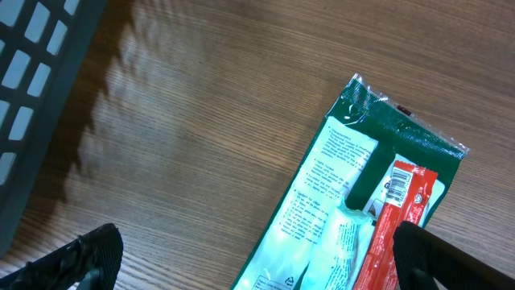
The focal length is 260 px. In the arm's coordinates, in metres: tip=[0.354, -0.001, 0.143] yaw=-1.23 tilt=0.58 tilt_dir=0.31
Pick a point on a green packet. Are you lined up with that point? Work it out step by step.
Green packet: at (372, 134)
Where the gripper would land: (254, 201)
Error right in the picture ~ 0.111 m
Error up in the picture ~ 0.065 m
Picture right, in the arm's axes = (cos(yaw), sin(yaw)) = (cos(-1.23), sin(-1.23)) = (0.334, -0.942)
Picture up, in the arm's axes = (-sin(yaw), cos(yaw)) = (0.942, 0.334)
Move = error right * picture right + error up * picture up = 0.111 * (0.334, -0.942) + 0.065 * (0.942, 0.334) = (0.098, -0.083) m
New position = tip + move = (0.354, -0.001) + (0.098, -0.083) = (0.452, -0.084) m
Length of the move = sqrt(0.098**2 + (-0.083)**2) = 0.128 m
Lined up (within 0.02 m)? 0.128 >= 0.02, so no
